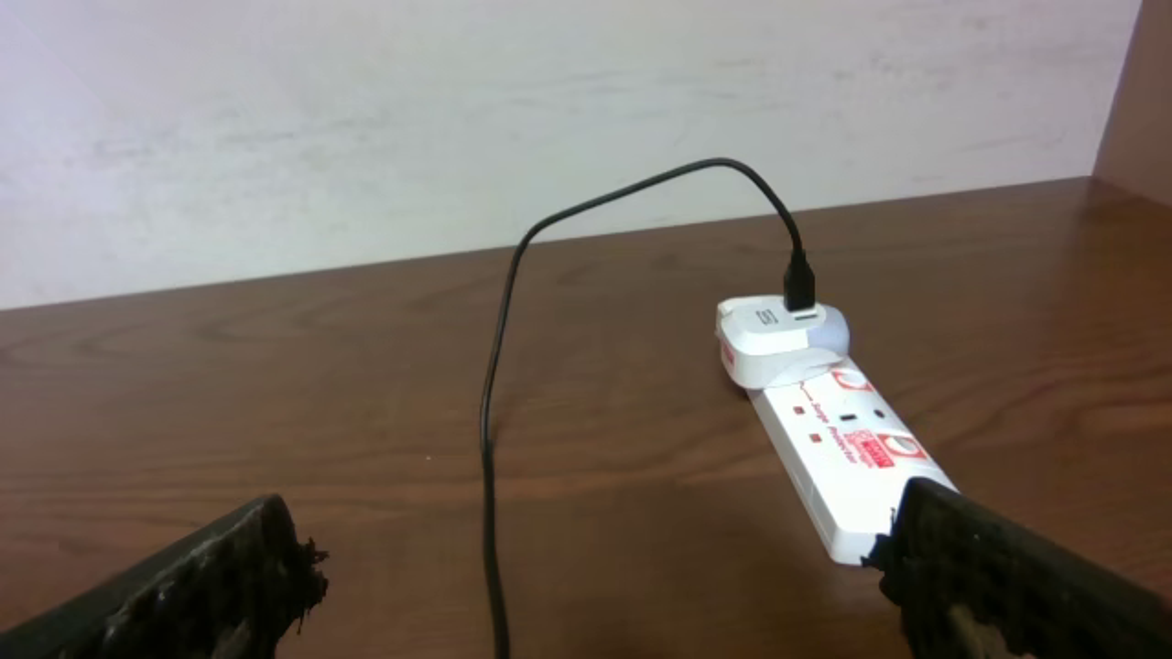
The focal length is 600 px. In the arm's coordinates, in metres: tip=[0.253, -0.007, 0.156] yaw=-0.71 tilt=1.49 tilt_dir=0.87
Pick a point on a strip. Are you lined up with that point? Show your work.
Strip: pixel (843, 440)
Spot straight below the gripper: below the image
Gap right in the image ~ 0.119 m
Gap up in the image ~ 0.175 m
Image right, in the arm's axes = (cos(yaw), sin(yaw)) = (cos(-0.71), sin(-0.71)) = (0.758, -0.652)
Image up, in the arm's axes = (-sin(yaw), cos(yaw)) = (0.652, 0.758)
Move = gap right * image right + gap up * image up = 0.119 * (0.758, -0.652) + 0.175 * (0.652, 0.758) = (0.204, 0.055) m
Goal = tip + move = (0.253, -0.007) + (0.204, 0.055) = (0.457, 0.048) m
Distance to move = sqrt(0.204**2 + 0.055**2) = 0.211 m
Lined up (within 0.02 m)? 0.211 >= 0.02, so no
